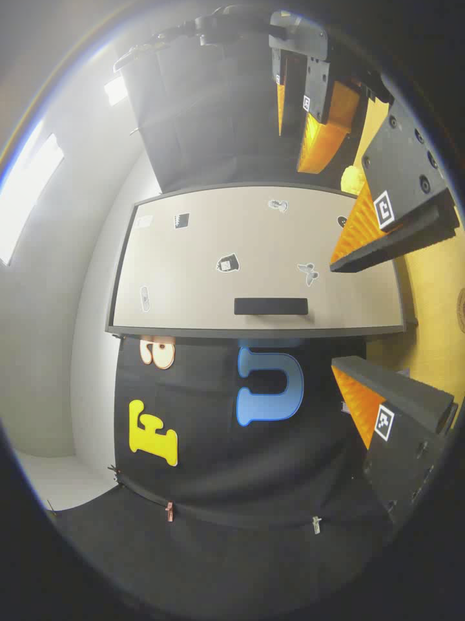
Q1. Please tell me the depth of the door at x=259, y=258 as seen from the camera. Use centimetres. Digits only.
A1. 40.6

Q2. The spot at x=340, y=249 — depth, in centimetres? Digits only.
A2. 12.5

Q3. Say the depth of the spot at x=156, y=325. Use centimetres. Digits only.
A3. 42.4

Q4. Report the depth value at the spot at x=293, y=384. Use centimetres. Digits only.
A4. 77.7

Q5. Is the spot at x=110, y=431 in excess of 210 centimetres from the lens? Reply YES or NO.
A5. NO.

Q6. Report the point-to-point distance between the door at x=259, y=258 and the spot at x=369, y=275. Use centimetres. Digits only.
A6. 28.8

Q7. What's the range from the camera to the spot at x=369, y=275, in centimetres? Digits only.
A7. 36.0

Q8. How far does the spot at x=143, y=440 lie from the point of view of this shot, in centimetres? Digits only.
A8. 77.6

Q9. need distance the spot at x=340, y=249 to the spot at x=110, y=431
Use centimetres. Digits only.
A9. 136.9

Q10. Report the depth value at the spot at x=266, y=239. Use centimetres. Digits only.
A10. 41.0

